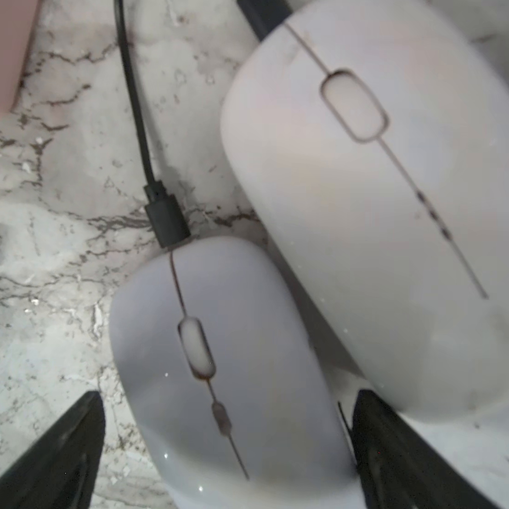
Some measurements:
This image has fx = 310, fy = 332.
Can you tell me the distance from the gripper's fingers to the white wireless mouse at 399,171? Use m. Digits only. 0.08
